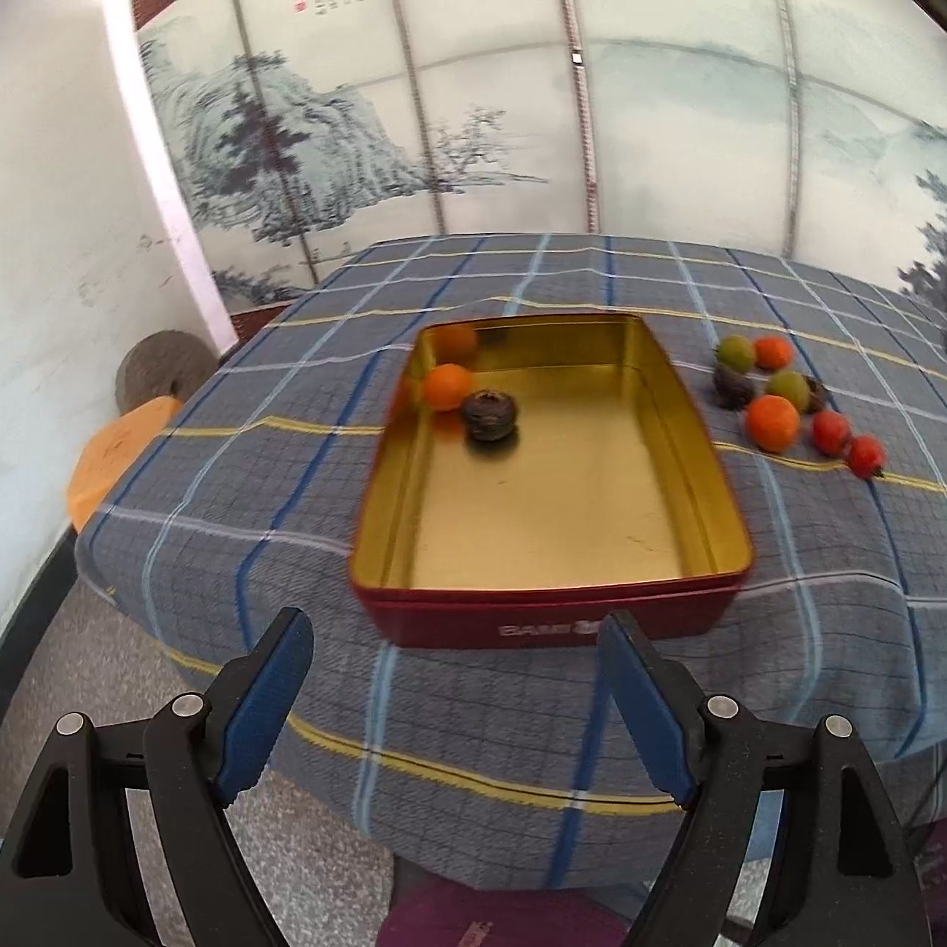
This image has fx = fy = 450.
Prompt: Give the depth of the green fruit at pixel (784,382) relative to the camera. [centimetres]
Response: about 25.8 centimetres

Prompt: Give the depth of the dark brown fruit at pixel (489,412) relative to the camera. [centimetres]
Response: about 28.7 centimetres

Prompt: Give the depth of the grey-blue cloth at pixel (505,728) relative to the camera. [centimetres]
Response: about 18.0 centimetres

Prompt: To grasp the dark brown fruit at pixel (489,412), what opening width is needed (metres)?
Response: about 0.037 metres

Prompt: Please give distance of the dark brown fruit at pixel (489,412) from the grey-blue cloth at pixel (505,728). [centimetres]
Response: about 19.0 centimetres

